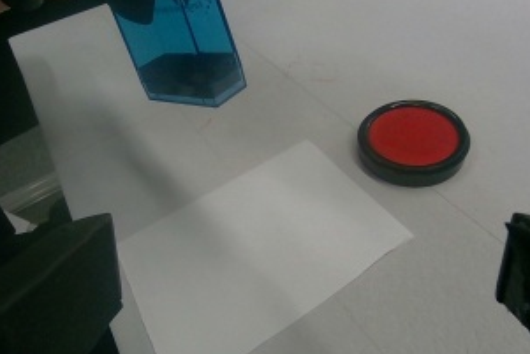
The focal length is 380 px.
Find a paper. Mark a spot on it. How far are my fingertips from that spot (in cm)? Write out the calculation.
Where the fingertips would meet: pixel (302, 225), depth ≈ 11.2 cm
Paper: pixel (240, 261), depth ≈ 22.0 cm
Forward = object depth − fingertip depth = 22.0 − 11.2 = 10.8 cm
Right of the fingertips ≈ -2.7 cm
Down from the fingertips ≈ 2.7 cm
Total distance = √(forward² + right² + down²) = √(10.8² + (-2.7)² + 2.7²) = 11.5 cm
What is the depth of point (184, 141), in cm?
29.0
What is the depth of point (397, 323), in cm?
18.7
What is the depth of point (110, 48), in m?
0.391
